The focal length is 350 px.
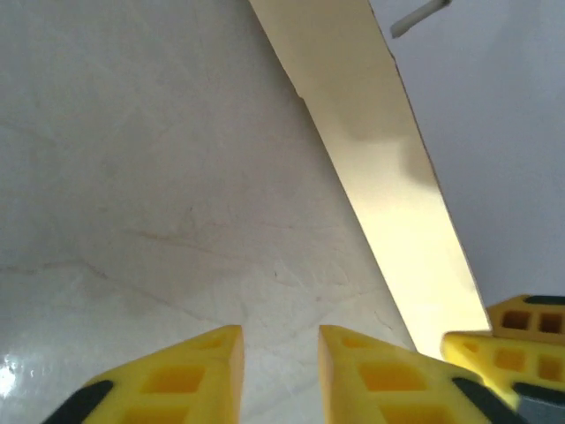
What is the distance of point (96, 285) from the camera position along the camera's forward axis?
11.0 cm

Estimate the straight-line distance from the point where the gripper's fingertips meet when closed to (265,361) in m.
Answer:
0.06

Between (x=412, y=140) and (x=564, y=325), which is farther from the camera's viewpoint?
(x=564, y=325)

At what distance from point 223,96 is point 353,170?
5.6 cm

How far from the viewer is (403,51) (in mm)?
150

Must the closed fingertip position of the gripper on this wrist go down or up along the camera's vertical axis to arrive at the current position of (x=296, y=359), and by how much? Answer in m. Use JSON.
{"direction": "down", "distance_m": 0.028}

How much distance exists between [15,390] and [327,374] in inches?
3.78

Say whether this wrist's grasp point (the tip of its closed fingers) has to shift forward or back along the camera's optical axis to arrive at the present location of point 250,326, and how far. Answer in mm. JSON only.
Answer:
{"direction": "forward", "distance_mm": 44}

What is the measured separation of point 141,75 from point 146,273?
6.4 centimetres

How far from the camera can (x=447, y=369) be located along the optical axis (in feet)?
0.22

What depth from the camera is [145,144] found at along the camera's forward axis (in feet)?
0.36

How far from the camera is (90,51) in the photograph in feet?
0.33

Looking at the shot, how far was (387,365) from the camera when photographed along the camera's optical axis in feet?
0.23

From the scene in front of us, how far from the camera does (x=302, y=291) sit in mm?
145

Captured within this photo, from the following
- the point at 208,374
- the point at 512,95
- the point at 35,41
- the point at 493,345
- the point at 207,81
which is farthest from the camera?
the point at 512,95

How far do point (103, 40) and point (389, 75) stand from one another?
8.5 centimetres

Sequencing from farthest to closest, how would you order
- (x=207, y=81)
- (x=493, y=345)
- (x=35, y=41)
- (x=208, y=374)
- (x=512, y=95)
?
(x=512, y=95), (x=493, y=345), (x=207, y=81), (x=35, y=41), (x=208, y=374)

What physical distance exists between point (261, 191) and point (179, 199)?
1.19 inches

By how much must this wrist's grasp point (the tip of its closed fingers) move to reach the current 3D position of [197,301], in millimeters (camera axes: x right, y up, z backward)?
(-30, 3, -33)

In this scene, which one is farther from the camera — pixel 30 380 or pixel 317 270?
pixel 317 270

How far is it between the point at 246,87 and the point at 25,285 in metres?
0.09

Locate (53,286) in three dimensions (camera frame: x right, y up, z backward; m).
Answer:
(-0.068, -0.022, -0.105)

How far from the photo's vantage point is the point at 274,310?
0.14 metres

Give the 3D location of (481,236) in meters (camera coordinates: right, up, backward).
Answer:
(0.115, -0.013, -0.193)

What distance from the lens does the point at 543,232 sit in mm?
221

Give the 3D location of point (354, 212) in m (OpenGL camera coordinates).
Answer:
(0.033, 0.000, -0.151)

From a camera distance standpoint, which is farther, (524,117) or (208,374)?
(524,117)
